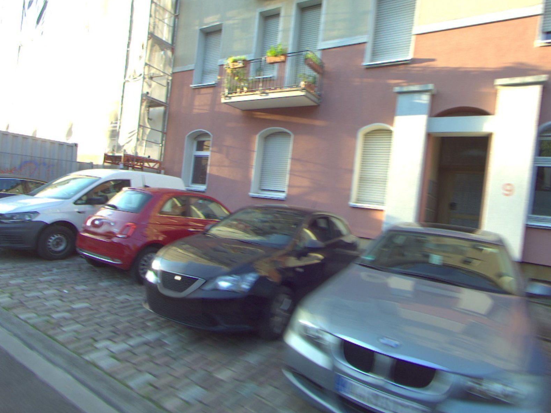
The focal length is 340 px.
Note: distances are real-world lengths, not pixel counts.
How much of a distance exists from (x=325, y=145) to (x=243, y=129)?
2999 mm

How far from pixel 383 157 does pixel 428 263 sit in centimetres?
437

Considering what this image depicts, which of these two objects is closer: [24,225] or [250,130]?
[24,225]

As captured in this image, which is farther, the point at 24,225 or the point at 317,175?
the point at 317,175

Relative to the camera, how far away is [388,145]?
8.74m

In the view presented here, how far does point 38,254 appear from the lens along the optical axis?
6578mm

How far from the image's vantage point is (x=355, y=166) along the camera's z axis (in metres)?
8.85

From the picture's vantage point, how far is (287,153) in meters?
10.5

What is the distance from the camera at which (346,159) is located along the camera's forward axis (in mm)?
9017

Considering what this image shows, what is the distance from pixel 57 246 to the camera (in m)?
6.52

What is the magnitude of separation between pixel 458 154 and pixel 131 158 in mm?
10204

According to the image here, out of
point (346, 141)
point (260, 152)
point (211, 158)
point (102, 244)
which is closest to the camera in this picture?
point (102, 244)

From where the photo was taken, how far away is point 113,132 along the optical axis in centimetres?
1416

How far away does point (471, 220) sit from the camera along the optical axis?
9.15 metres

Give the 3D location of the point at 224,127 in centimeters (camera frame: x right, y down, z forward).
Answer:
(-168, -252, 1153)

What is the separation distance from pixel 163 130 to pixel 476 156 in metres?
10.5

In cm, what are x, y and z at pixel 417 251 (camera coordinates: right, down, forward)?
(183, 56, 433)

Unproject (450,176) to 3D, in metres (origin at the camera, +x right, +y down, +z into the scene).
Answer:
(4.92, -0.80, 9.48)

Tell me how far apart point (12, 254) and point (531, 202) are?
10.4 meters

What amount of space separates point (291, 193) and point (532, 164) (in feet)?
18.7

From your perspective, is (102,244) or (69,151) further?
(69,151)

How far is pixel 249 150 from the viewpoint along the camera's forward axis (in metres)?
10.9

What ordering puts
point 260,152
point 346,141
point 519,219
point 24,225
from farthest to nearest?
point 260,152 → point 346,141 → point 519,219 → point 24,225
